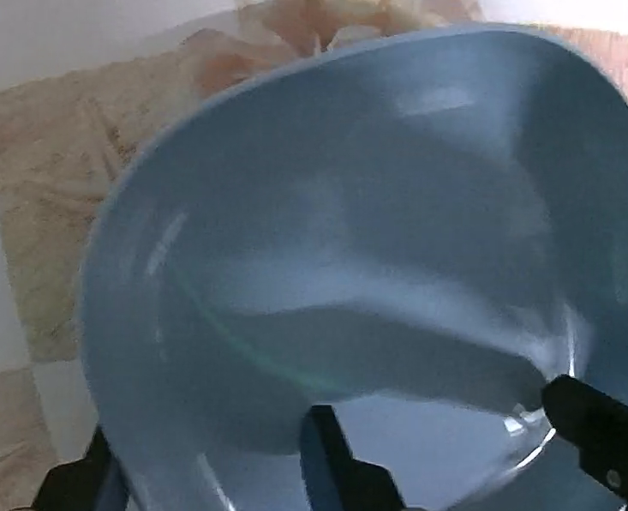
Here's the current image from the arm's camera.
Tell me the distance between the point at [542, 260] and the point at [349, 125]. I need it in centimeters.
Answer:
around 6.5 cm
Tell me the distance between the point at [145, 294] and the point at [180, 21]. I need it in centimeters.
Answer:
around 5.9 cm
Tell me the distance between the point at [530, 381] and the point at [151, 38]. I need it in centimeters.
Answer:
around 13.0 cm
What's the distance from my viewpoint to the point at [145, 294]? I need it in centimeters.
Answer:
around 10.5 cm
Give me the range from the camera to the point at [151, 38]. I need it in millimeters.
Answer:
around 102 mm
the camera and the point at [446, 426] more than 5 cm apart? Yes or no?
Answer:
yes
